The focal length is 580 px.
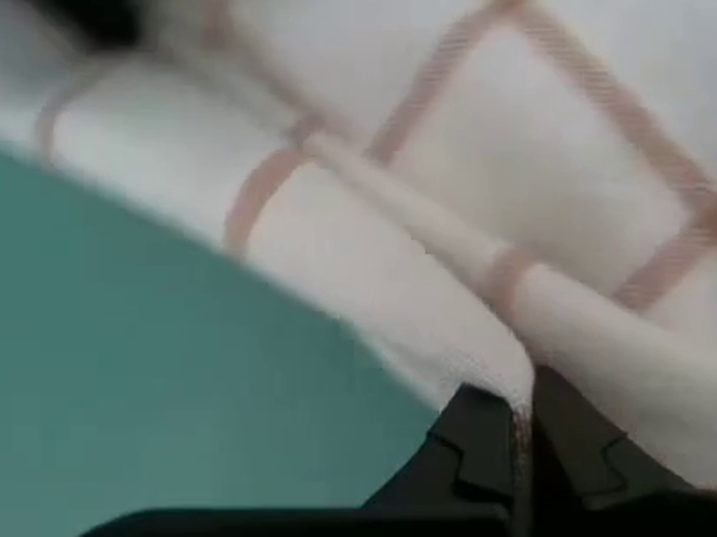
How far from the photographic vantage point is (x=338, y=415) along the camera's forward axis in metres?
0.174

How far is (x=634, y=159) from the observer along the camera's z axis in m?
0.117

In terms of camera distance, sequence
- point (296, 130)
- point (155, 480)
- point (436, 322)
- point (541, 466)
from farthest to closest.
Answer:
1. point (155, 480)
2. point (296, 130)
3. point (436, 322)
4. point (541, 466)

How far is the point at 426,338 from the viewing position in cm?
10.8

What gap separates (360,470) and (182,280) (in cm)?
8.9

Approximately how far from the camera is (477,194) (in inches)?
5.10

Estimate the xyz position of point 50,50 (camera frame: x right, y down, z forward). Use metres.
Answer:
(-0.081, -0.058, 0.168)

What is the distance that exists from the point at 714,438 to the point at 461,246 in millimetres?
65

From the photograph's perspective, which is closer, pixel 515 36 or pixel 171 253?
pixel 515 36

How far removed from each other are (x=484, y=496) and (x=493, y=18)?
0.106m

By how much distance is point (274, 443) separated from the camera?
0.604 feet

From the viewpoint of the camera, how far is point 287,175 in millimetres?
135

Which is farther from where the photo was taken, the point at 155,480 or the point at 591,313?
the point at 155,480

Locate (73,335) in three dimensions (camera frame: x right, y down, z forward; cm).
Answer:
(-10.6, 2.6, 23.2)

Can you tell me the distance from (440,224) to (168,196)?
0.065 m

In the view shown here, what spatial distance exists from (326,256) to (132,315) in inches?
4.74

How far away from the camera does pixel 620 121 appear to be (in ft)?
0.385

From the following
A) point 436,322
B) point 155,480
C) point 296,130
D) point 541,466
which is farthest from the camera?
point 155,480

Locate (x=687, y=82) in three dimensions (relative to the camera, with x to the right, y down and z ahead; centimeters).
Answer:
(6.8, -3.9, 11.2)

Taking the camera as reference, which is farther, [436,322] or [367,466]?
[367,466]

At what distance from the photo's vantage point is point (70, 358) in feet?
0.763

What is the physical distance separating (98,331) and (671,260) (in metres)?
0.197

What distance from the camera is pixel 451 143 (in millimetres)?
132
